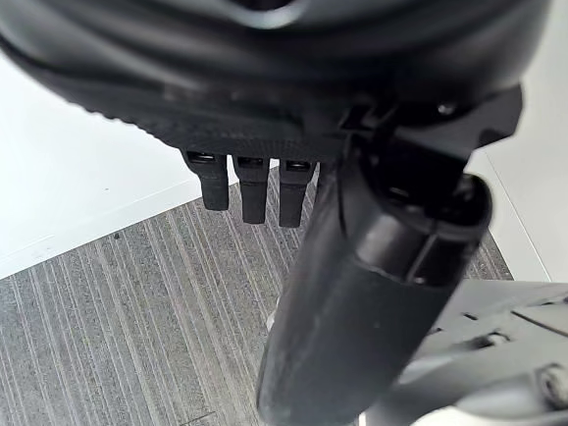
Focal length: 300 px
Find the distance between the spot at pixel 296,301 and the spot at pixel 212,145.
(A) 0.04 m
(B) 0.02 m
A
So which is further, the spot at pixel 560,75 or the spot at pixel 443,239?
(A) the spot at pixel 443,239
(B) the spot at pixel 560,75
B
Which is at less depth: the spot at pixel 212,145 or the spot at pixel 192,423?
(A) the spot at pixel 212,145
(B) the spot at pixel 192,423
A
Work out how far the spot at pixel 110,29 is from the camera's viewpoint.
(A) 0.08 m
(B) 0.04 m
B
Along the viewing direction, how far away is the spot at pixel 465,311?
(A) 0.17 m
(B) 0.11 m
B
